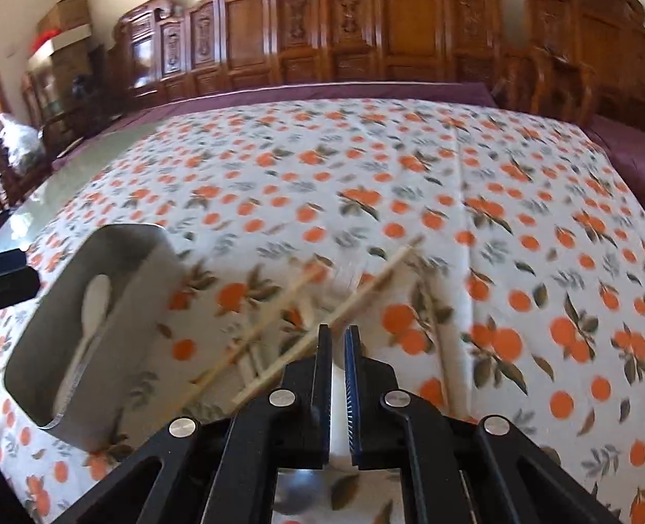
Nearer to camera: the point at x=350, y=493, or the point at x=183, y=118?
point at x=350, y=493

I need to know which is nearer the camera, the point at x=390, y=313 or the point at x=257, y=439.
point at x=257, y=439

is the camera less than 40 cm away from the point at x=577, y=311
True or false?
true

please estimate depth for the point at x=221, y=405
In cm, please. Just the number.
19.9

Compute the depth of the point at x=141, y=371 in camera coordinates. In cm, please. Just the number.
22.2

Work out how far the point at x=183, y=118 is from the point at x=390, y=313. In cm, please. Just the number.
74.0

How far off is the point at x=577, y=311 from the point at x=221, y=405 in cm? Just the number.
29.0

